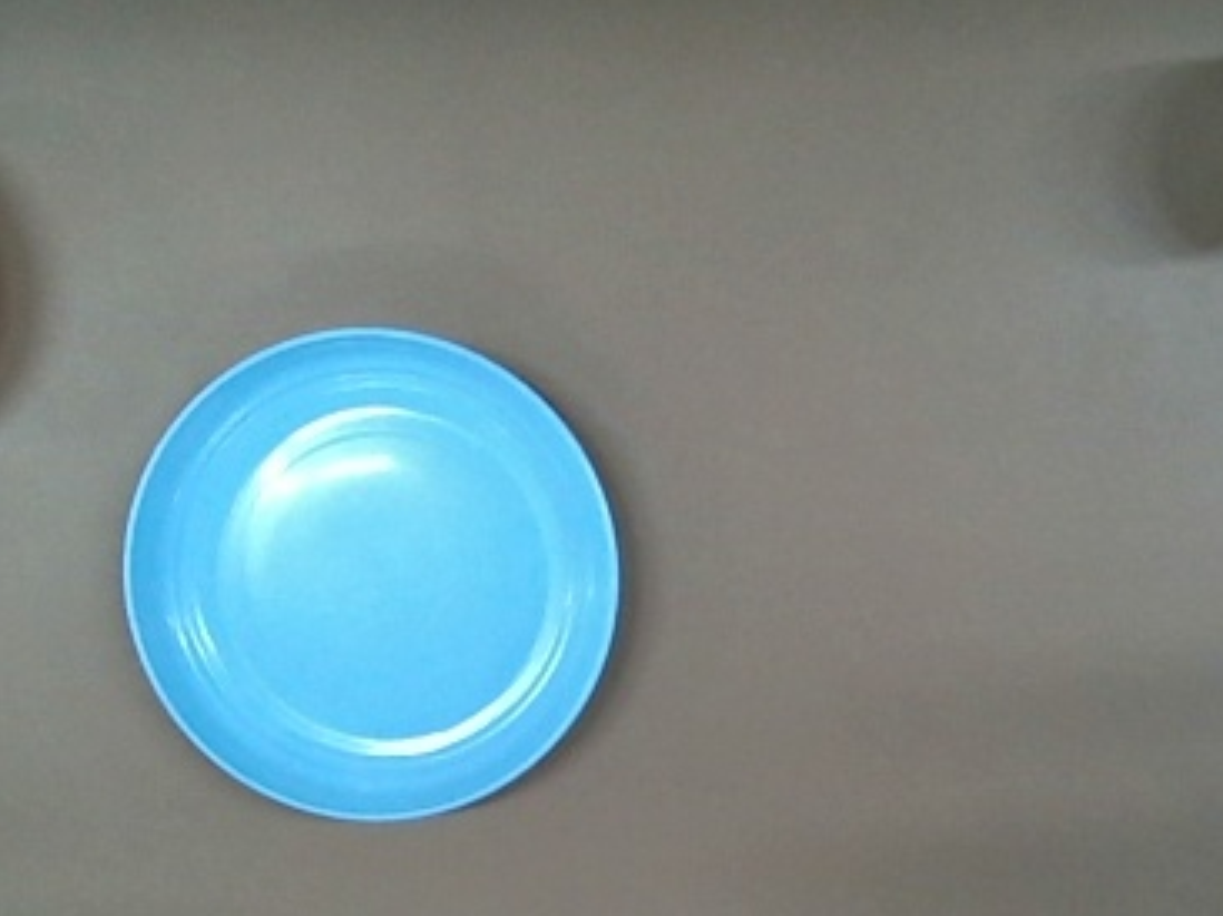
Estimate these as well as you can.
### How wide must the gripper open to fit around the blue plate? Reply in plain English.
20.0 cm, roughly.

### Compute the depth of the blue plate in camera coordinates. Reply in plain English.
Around 54.0 cm.

